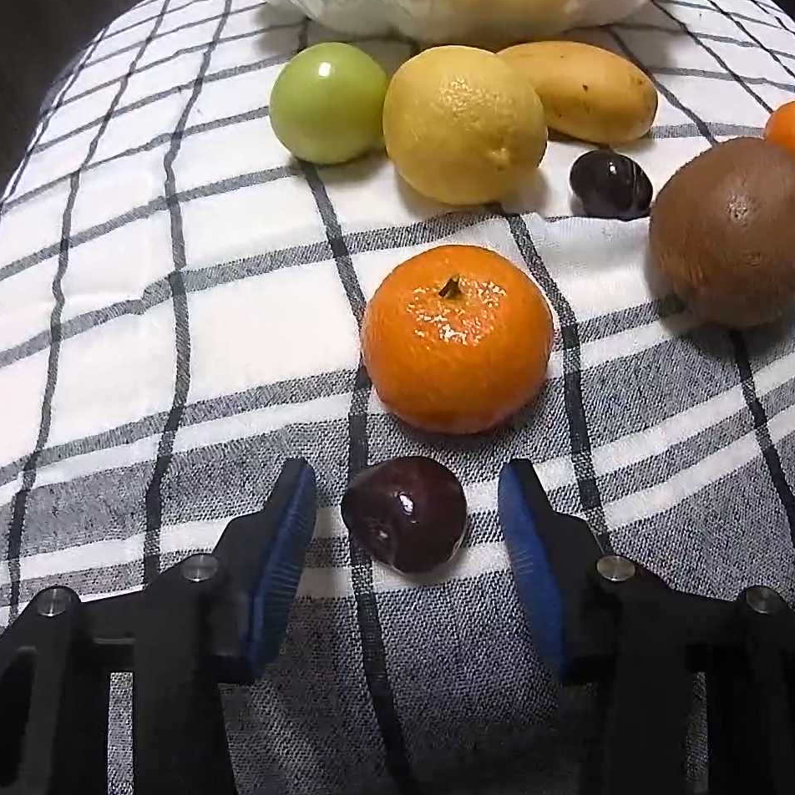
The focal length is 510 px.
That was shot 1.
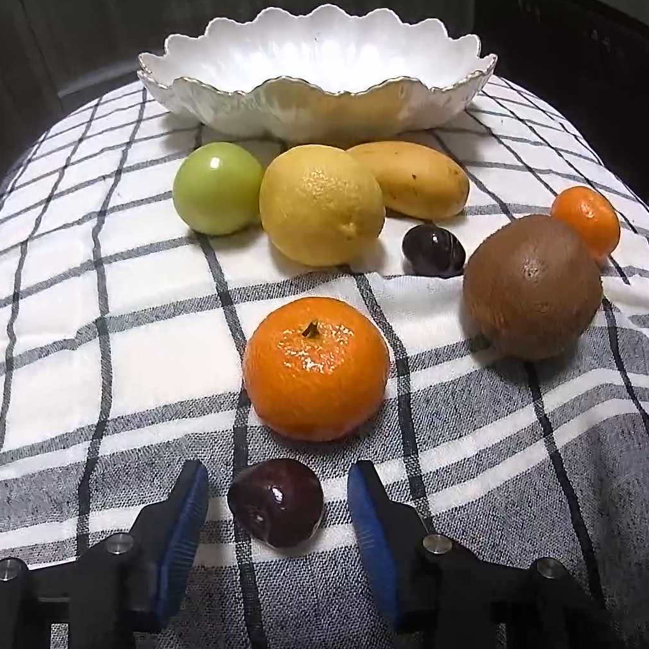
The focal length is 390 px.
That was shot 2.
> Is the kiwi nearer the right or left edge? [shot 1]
right
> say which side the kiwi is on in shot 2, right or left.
right
